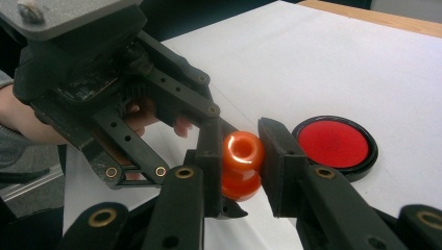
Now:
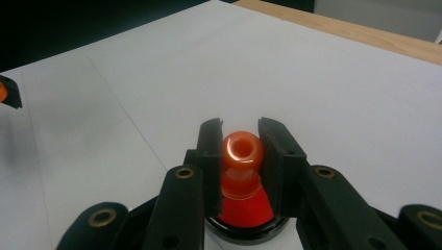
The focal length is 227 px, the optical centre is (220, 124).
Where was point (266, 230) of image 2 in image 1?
[356, 172]
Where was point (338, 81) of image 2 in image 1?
[411, 70]
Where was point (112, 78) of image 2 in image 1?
[198, 64]
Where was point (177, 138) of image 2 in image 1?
[265, 109]
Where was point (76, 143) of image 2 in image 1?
hidden
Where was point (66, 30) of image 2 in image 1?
[153, 26]
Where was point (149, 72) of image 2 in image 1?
[230, 60]
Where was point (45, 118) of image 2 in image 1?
hidden
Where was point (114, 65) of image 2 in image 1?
[198, 54]
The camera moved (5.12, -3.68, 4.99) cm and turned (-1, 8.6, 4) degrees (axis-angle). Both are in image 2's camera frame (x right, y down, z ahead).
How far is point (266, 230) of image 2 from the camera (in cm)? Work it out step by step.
Same point in image 1: (356, 172)
Lens distortion: small
Without the rotation = (356, 172) rotated by (1, -8.6, -4) degrees = (315, 157)
Shift in y = 157 - 230 = -73 px
Pixels from centre = 157 - 124 = 33 px
Depth = (focal length · move down - pixels from centre · move ahead) / shift = (227 · (-3.68) - 33 · 4.99) / (-73) = (-835.36 - 164.67) / (-73) = -1000.03 / (-73) = 13.7 cm
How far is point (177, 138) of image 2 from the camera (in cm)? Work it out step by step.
Same point in image 1: (265, 109)
Lens distortion: small
Without the rotation = (265, 109) rotated by (1, -8.6, -4) degrees = (229, 103)
Shift in x = 229 - 177 = 52 px
Pixels from centre = 229 - 220 = 9 px
Depth = (focal length · move right - pixels from centre · move ahead) / shift = (227 · 5.12 - 9 · 4.99) / 52 = (1162.24 - 44.91) / 52 = 1117.33 / 52 = 21.5 cm
